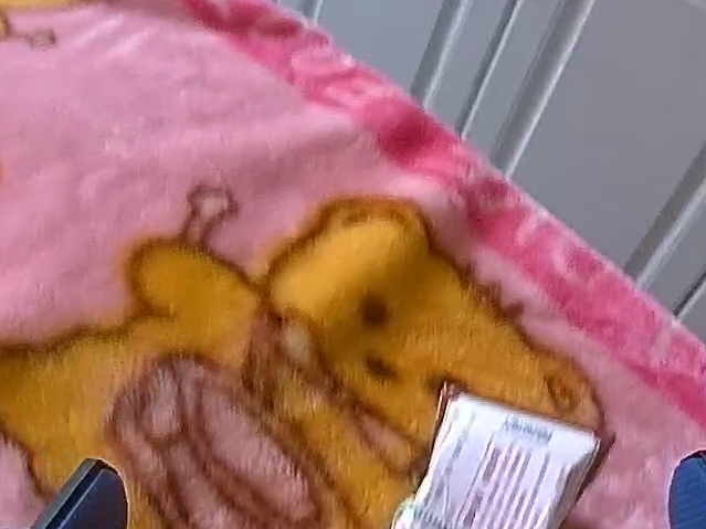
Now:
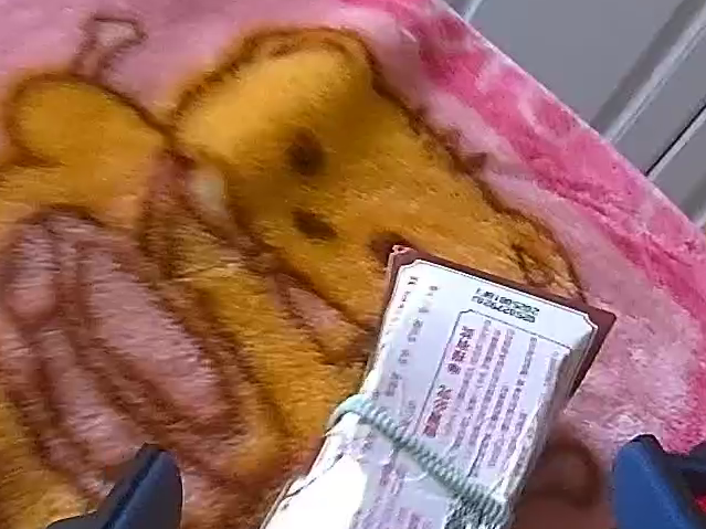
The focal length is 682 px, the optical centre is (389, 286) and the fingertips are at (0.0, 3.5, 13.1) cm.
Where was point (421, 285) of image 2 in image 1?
[463, 415]
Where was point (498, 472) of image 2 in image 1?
out of view
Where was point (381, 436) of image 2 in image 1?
[431, 526]
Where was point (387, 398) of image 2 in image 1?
[435, 499]
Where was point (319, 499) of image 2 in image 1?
out of view
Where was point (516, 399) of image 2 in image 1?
[533, 501]
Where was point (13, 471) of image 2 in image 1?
out of view
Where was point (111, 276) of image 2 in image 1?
[223, 407]
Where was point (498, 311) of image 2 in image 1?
[522, 434]
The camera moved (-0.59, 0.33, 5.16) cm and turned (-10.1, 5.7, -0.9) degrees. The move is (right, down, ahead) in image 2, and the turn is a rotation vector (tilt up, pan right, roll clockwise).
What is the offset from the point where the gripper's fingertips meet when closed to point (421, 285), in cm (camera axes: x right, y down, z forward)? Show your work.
Same point in image 1: (463, 415)
Lens distortion: small
Without the rotation = (463, 415) rotated by (10.1, -5.7, 0.9) degrees = (393, 293)
Disparity in x = 393 - 421 = -28 px
Pixels from centre = 393 - 389 = 4 px
Depth = (focal length * move right - pixels from centre * move ahead) / disparity = (682 * (-0.59) - 4 * 5.16) / (-28) = (-402.38 - 20.64) / (-28) = -423.02 / (-28) = 15.1 cm
Right of the camera = (x - centre x) * depth / focal length = (421 - 389) * 15.1 / 682 = 0.7 cm
Down from the camera = (y - centre y) * depth / focal length = (285 - 286) * 15.1 / 682 = 0.0 cm
From the fingertips = (right, down, depth) - fingertips = (0.7, 0.0, 15.1) - (0.0, 3.5, 13.1) = (0.7, -3.5, 2.0) cm
Is that point where the fingertips would close? no
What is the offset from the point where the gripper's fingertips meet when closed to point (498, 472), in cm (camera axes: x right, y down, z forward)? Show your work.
Same point in image 1: out of view, so can't triangulate
Estimated depth ≈ 13.6 cm
Right of the camera ≈ 2.3 cm
Down from the camera ≈ 3.8 cm
From the fingertips = (right, down, depth) - fingertips = (2.3, 3.8, 13.6) - (0.0, 3.5, 13.1) = (2.3, 0.3, 0.5) cm
Is that point where the fingertips would close? maybe
